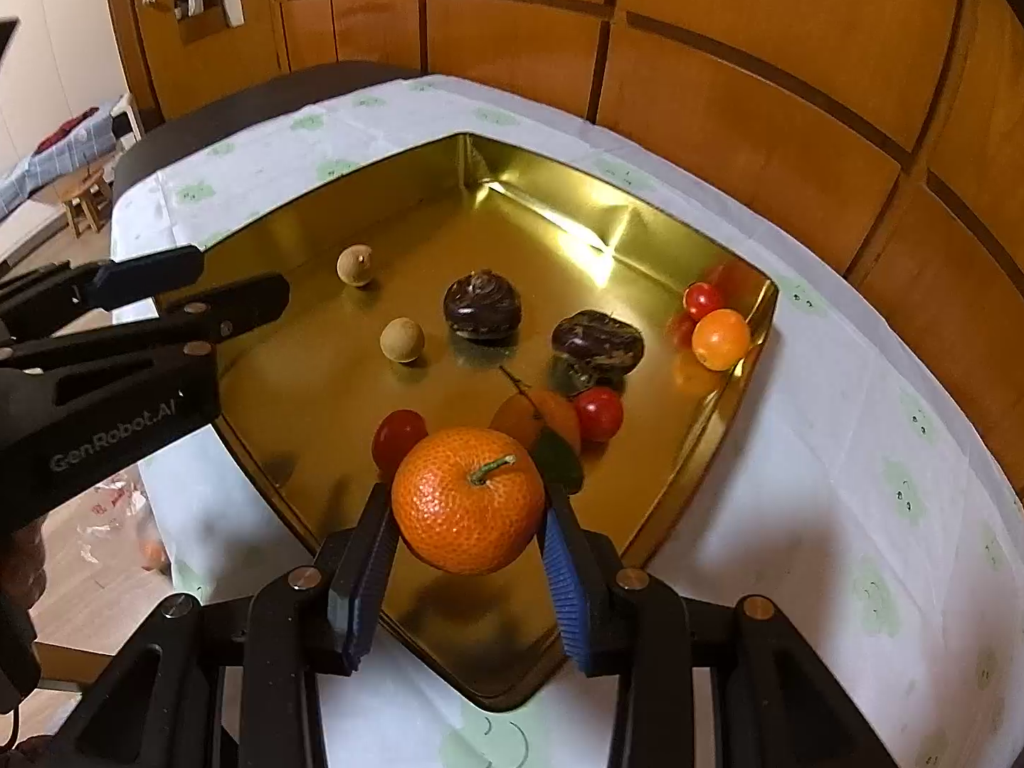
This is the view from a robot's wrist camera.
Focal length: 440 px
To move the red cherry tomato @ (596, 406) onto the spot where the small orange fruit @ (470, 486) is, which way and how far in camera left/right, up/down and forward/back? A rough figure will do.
2 inches left, then 0 inches down, then 4 inches back

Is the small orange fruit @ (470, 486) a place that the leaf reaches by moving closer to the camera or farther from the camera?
closer

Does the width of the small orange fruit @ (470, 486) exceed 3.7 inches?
no

